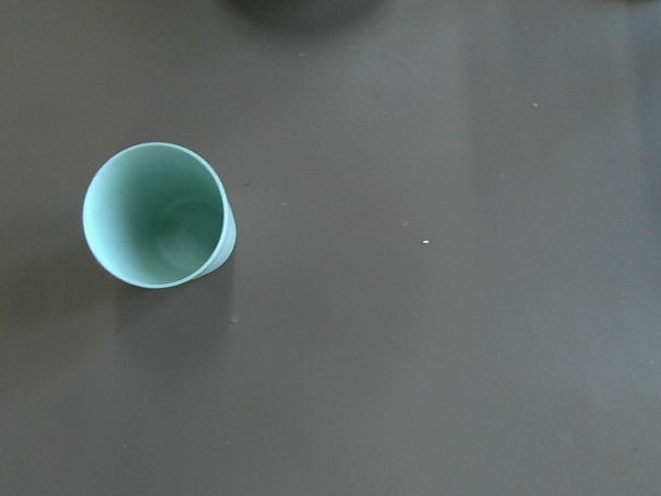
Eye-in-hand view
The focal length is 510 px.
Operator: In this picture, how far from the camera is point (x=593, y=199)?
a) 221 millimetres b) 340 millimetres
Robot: b)
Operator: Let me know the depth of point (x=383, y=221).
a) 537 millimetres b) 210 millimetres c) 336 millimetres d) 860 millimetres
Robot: c)
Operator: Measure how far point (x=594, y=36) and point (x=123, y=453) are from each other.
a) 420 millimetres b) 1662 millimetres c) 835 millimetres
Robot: a)
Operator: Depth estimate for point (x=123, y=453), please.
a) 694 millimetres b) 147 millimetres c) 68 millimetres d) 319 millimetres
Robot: d)
